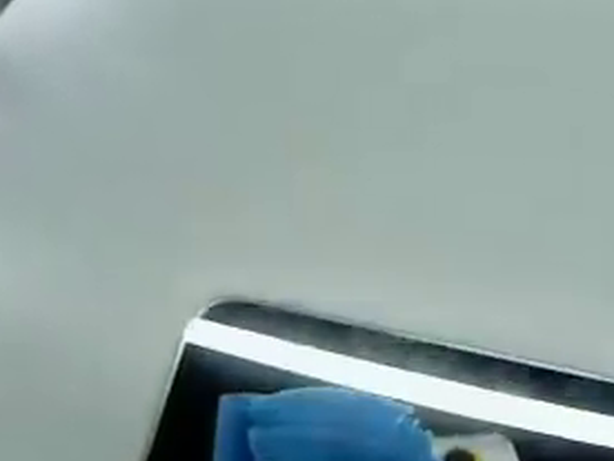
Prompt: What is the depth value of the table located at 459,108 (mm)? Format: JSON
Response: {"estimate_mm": 179}

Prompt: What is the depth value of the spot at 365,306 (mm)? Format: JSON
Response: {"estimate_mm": 151}

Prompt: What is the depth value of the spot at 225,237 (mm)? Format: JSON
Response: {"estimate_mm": 183}

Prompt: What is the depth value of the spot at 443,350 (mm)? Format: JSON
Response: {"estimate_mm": 132}

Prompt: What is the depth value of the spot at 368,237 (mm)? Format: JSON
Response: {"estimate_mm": 164}

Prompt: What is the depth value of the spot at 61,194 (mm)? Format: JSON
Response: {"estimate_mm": 235}

